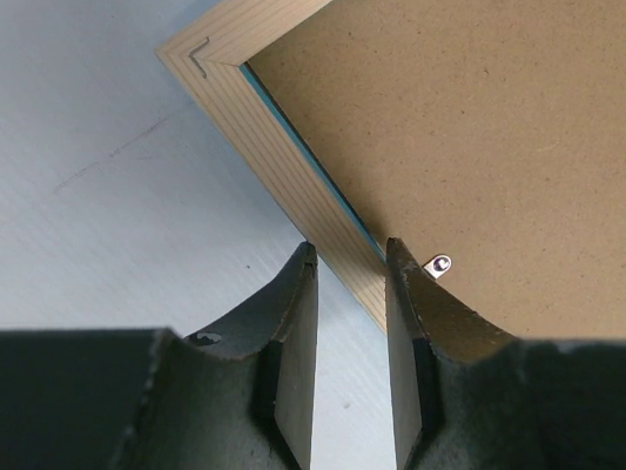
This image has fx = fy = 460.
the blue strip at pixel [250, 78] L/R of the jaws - Left.
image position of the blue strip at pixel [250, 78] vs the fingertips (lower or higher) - Higher.
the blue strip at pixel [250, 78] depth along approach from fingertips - 35 mm.
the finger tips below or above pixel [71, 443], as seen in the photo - Above.
